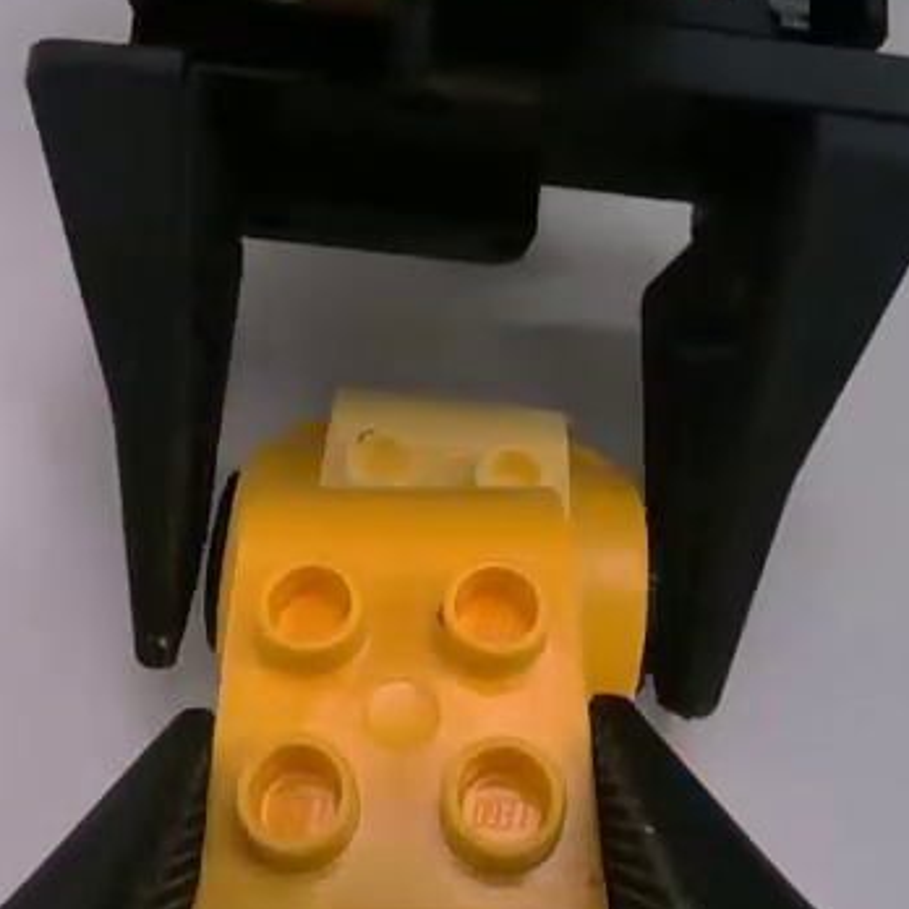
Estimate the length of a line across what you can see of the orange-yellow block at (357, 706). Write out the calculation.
Real size ~ 3.2 cm
Opposite edges: (218, 695), (588, 726)
Size in pixels = sqrt((588 - 218)**2 + (726 - 695)**2) = 371 px
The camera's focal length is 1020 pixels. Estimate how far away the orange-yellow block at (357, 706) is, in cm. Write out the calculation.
Distance = focal length * real size / size in pixels = 1020 * 3.2 / 371 = 8.8 cm
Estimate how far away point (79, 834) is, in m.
0.07
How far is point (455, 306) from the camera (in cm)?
20.5
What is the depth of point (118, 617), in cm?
15.9
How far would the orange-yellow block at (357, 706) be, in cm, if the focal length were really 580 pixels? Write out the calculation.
Distance = focal length * real size / size in pixels = 580 * 3.2 / 371 = 5.0 cm
